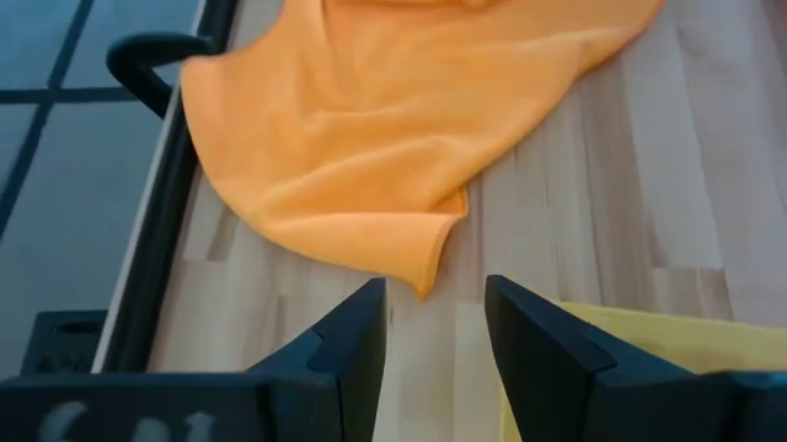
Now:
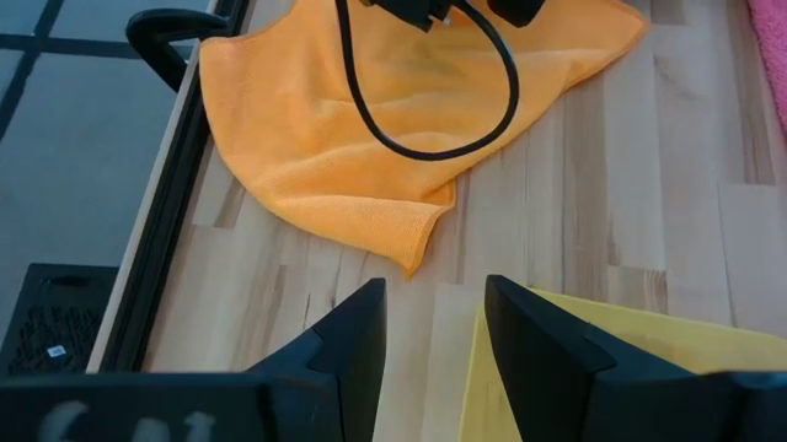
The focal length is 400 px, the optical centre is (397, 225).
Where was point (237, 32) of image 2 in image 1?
[222, 51]
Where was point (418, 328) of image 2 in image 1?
[438, 357]
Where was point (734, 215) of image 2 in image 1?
out of view
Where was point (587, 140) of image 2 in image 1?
[611, 128]
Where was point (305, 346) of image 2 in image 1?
on the gripper
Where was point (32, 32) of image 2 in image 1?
[45, 85]
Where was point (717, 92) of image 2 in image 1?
[757, 61]
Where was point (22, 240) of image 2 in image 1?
[42, 286]
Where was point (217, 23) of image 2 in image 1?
[198, 44]
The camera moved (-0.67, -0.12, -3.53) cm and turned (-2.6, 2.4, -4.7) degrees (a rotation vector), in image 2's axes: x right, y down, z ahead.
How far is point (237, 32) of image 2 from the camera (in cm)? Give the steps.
Same point in image 1: (222, 51)
Lens distortion: small
Corrected for the turn = (222, 51) rotated by (2.6, -2.4, 4.7) degrees = (214, 10)
Shift in x = 214 - 237 = -23 px
Pixels from centre = 214 - 397 = -183 px
Depth = (focal length × move right - pixels from centre × move ahead) / shift = (400 × (-0.67) - (-183) × (-3.53)) / (-23) = (-268 - 645.99) / (-23) = -913.99 / (-23) = 39.7 cm
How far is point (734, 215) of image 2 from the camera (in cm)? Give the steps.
Same point in image 1: out of view, so can't triangulate
Depth ≈ 31.1 cm
